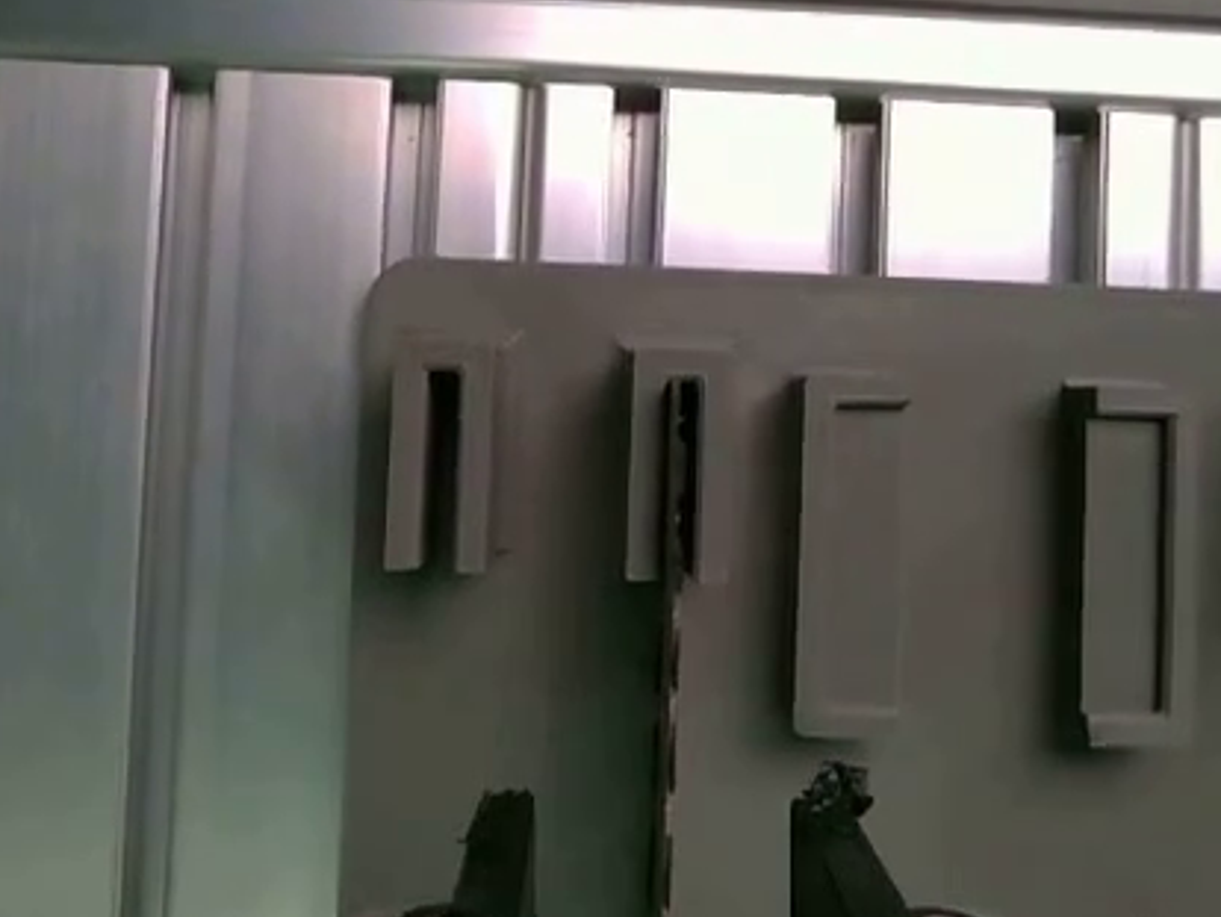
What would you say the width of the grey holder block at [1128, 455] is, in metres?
0.020 metres.

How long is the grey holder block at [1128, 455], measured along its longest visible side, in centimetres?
5.8 centimetres.

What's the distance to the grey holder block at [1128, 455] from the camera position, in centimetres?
19.1 centimetres.

